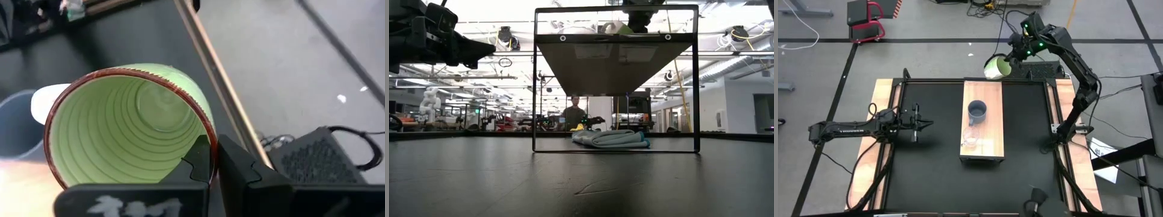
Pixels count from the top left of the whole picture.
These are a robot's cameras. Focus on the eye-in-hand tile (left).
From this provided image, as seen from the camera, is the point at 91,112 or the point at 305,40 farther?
the point at 305,40

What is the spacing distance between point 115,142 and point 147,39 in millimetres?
423

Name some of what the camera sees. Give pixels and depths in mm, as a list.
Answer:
- mug (129, 123): 150 mm

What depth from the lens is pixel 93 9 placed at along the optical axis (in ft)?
1.659

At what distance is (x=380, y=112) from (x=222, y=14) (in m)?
1.296

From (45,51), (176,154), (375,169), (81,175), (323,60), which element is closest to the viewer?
(81,175)

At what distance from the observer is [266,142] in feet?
3.450

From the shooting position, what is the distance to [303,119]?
4.045 feet

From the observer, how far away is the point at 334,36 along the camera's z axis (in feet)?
4.739

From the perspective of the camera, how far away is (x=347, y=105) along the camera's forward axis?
1.249 meters

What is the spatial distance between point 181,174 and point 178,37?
48.5 cm

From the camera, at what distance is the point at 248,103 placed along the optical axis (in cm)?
130.1

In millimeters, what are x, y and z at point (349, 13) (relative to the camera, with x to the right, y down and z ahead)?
(1230, -755, 1509)

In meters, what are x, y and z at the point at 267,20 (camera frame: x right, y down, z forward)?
(0.597, -0.709, 1.538)

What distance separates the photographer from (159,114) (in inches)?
6.24

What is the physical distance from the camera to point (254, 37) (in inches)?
58.61

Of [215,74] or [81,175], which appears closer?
[81,175]

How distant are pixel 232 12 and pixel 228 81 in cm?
135.7
